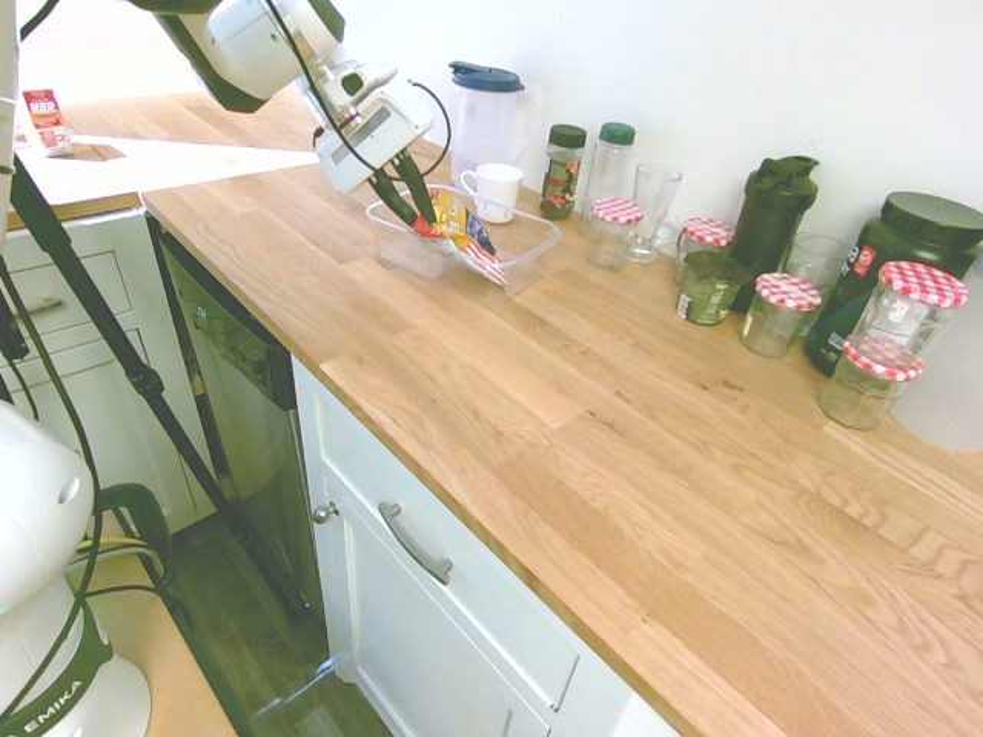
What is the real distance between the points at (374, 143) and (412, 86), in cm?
9.0
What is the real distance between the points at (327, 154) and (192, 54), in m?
0.261
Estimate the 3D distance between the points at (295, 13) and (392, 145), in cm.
18.2
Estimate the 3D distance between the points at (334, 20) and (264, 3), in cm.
7.2
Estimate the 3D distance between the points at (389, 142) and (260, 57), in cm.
17.7
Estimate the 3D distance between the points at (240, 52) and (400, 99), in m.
0.180
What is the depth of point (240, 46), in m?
0.648
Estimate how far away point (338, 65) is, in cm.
74.6
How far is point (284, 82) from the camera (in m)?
0.699
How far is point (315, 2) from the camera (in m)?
0.646
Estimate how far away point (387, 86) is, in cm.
72.4
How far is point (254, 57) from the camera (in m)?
0.656
